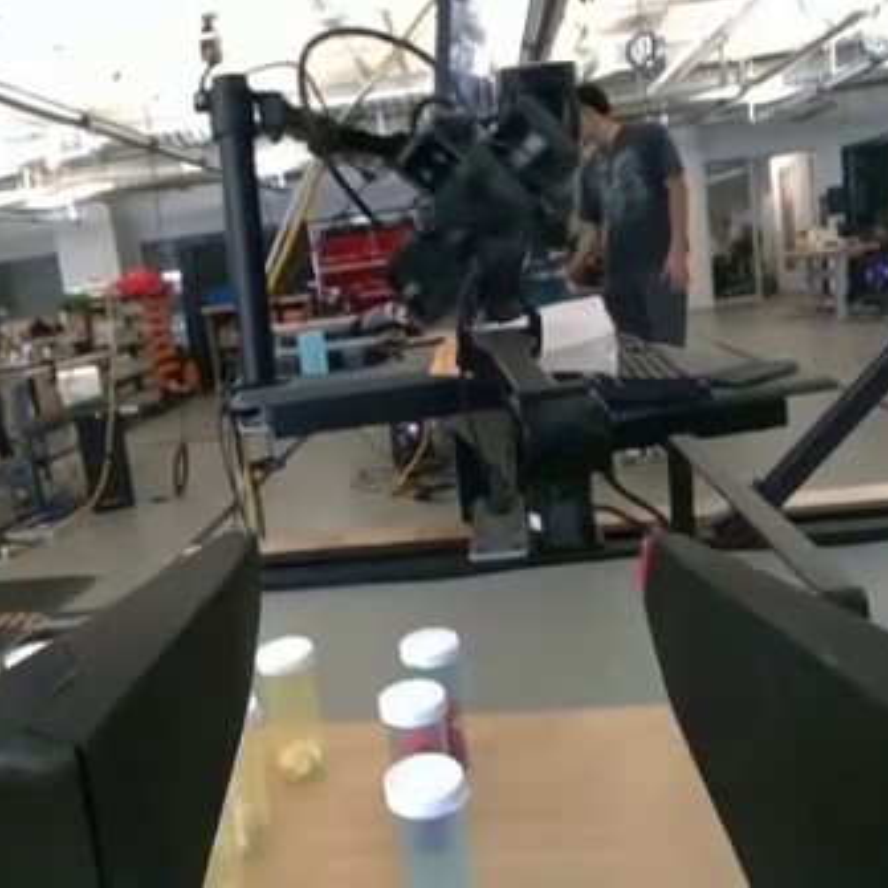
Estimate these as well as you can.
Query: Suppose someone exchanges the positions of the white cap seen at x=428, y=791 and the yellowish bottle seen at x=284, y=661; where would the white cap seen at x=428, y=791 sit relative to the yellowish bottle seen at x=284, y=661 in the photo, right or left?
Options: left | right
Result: left
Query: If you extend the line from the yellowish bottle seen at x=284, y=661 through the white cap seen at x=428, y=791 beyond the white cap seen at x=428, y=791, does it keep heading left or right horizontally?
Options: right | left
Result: right
